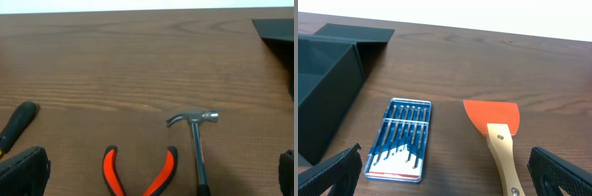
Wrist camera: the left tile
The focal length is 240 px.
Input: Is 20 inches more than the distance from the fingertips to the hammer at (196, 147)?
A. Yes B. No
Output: A
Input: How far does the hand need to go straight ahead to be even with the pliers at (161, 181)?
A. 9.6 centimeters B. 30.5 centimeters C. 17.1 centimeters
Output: A
